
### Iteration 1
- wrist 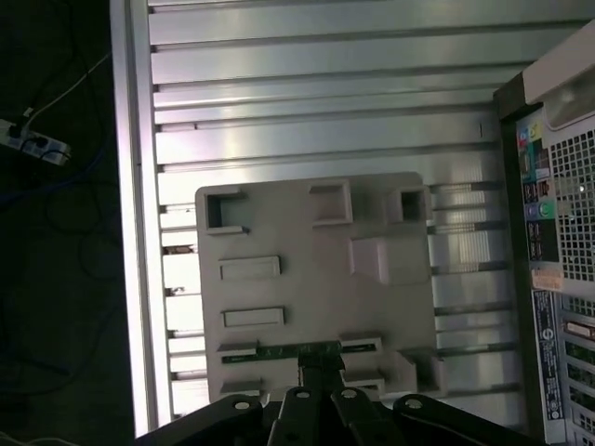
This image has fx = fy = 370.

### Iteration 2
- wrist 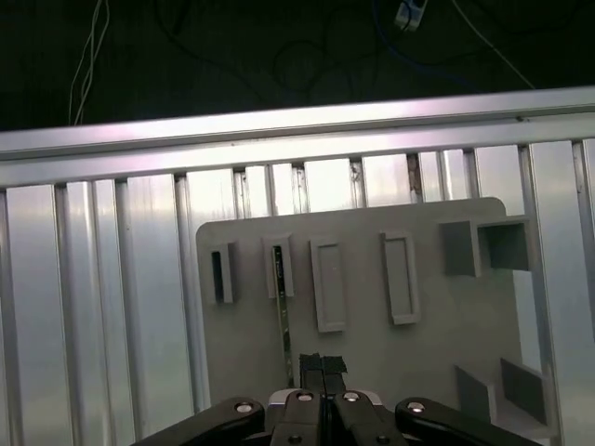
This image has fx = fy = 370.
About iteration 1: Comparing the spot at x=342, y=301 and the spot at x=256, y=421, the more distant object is the spot at x=342, y=301.
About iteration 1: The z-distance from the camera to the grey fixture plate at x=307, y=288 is 13.6 in.
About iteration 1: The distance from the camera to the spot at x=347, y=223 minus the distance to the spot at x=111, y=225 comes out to -33.0 in.
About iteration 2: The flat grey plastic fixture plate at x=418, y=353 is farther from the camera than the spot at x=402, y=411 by 5.3 in.
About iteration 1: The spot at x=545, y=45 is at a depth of 14.4 in.
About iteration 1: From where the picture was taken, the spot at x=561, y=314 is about 13.0 in away.
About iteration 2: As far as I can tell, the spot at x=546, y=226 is 10.1 in from the camera.
